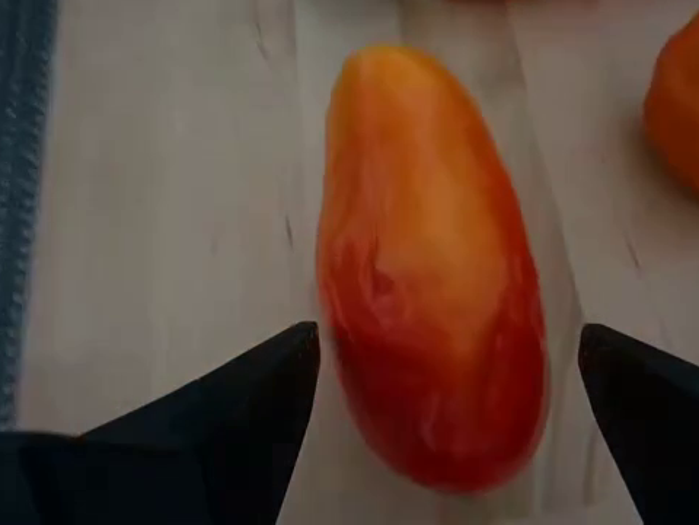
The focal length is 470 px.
the red-and-orange oblong fruit located at 427,292 offset left or right of the jaws = Left by 0.8 cm
required vertical end effector shift to the red-and-orange oblong fruit located at 427,292, wrist frame = Up by 1.6 cm
